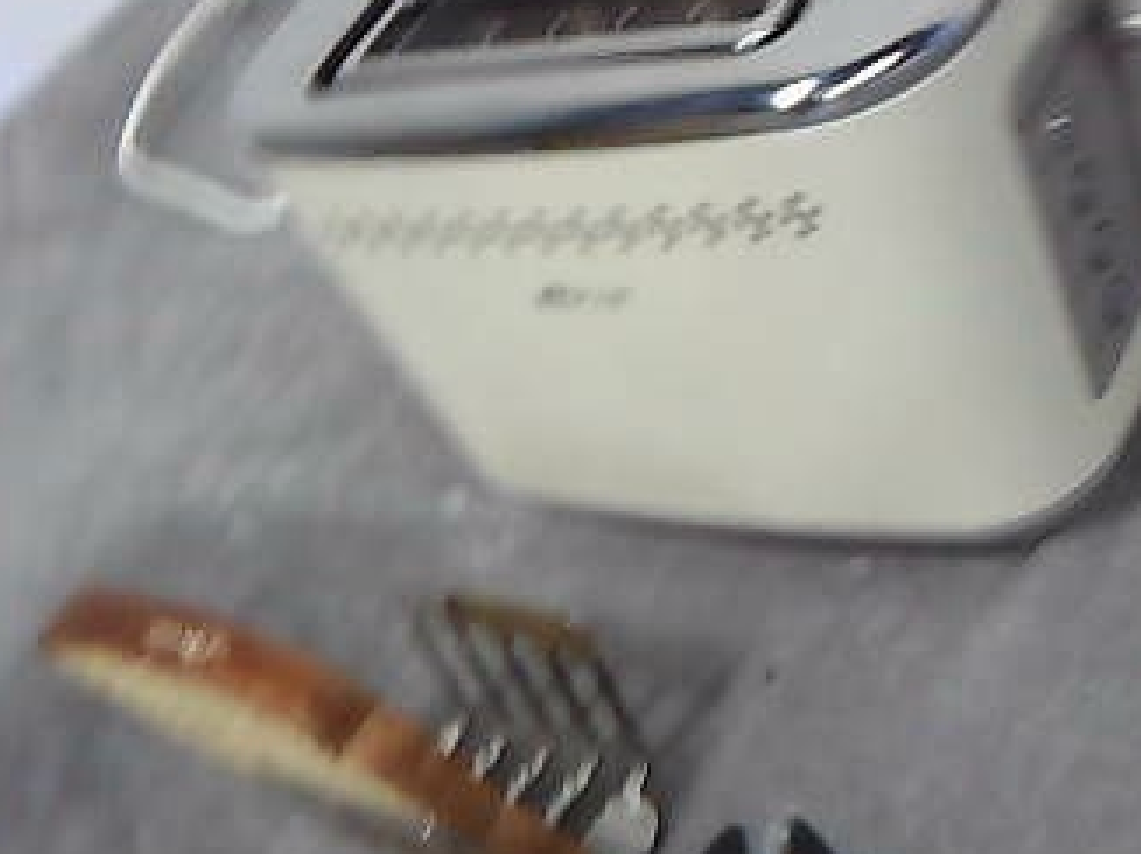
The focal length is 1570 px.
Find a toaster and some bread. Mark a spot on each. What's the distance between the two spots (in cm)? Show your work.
Toaster: at (712, 148), depth ≈ 38.0 cm
Bread: at (243, 698), depth ≈ 36.8 cm
Difference across the image ≈ 17.1 cm
Depth difference = 38.0 - 36.8 = 1.2 cm
Distance = √(difference across the image² + depth difference²) = √(17.1² + 1.2²) = 17.1 cm
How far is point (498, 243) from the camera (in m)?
0.439
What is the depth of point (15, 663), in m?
0.633
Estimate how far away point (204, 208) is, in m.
0.834
